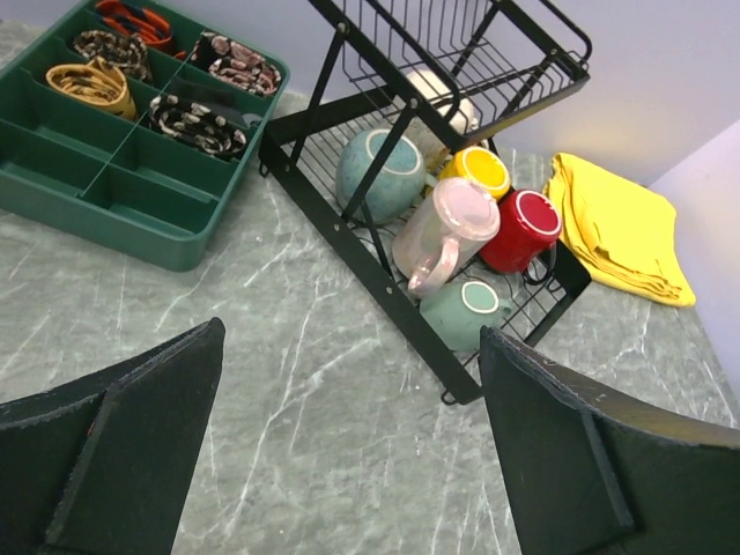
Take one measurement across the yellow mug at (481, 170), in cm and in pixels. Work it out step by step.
Real size: about 8.4 cm
Opposite edges: (451, 159), (509, 181)
Size in pixels = sqrt((509 - 451)^2 + (181 - 159)^2) = 62 px
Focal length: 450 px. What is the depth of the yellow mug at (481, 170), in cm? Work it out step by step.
Distance from the camera = focal length * real size / size in pixels = 450 * 8.4 / 62 = 61.0 cm
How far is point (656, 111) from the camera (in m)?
0.78
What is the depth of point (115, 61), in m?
0.50
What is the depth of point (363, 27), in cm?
60.7
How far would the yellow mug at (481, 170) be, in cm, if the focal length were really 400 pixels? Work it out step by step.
Distance from the camera = focal length * real size / size in pixels = 400 * 8.4 / 62 = 54.2 cm
